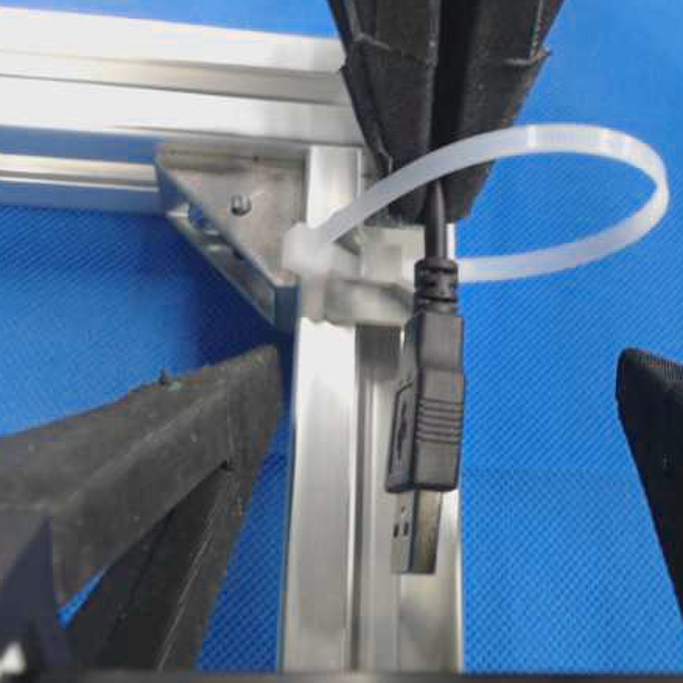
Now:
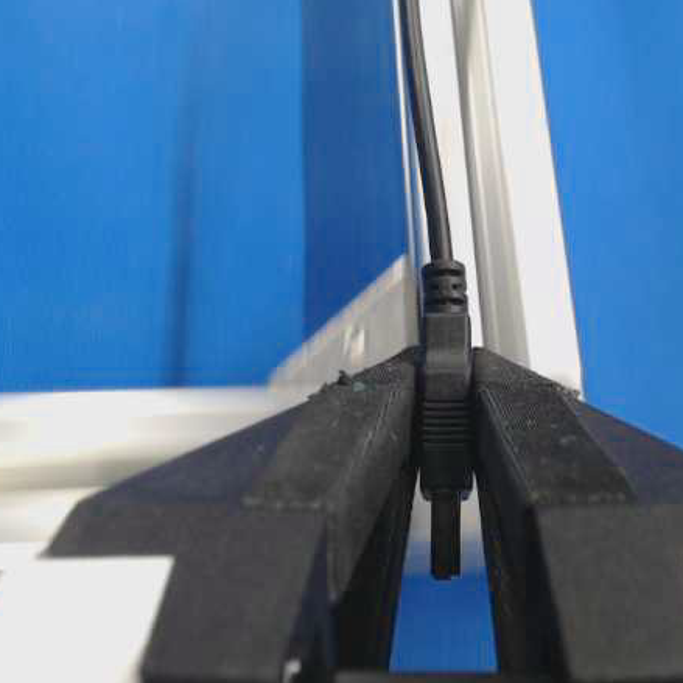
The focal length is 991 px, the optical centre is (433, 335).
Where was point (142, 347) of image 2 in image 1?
out of view
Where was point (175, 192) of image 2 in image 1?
out of view
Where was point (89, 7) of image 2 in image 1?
out of view
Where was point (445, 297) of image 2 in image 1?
moved
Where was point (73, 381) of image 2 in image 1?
out of view
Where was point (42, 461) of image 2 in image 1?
out of view
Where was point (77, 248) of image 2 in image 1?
out of view
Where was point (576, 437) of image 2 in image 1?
on the gripper
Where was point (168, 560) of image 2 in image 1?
out of view
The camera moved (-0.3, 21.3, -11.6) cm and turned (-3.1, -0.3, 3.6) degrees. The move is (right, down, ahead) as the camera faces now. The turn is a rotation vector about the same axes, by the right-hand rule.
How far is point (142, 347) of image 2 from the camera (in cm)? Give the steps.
Match in image 1: out of view, so can't triangulate
Estimated depth ≈ 21.3 cm
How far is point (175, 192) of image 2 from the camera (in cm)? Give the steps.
Match in image 1: out of view, so can't triangulate
Estimated depth ≈ 23.1 cm
